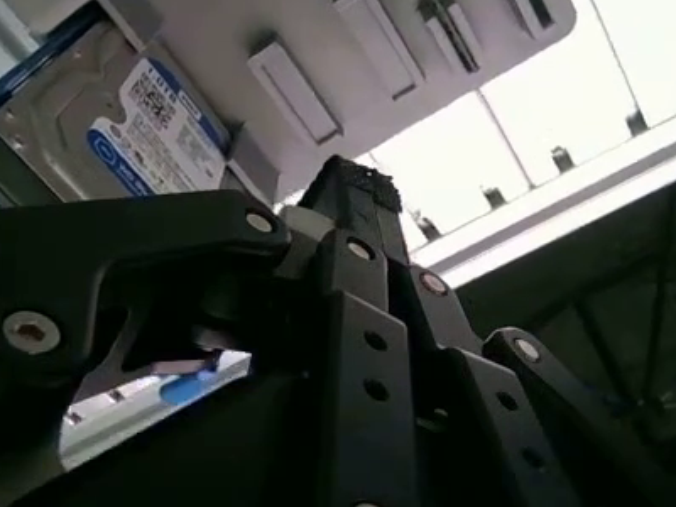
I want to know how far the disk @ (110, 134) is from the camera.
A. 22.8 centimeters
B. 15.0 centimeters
A. 22.8 centimeters
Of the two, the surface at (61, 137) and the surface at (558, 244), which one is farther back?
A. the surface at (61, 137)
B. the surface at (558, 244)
B. the surface at (558, 244)
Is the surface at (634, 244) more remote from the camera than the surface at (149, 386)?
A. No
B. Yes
B. Yes
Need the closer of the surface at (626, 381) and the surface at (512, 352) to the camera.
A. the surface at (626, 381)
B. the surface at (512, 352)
B. the surface at (512, 352)
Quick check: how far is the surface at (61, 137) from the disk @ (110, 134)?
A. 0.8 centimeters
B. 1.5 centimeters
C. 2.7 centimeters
C. 2.7 centimeters
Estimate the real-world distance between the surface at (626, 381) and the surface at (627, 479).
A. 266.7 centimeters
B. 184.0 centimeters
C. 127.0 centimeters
C. 127.0 centimeters
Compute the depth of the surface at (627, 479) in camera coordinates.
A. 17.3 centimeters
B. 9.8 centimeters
B. 9.8 centimeters
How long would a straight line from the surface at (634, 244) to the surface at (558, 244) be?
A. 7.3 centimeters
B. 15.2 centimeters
B. 15.2 centimeters
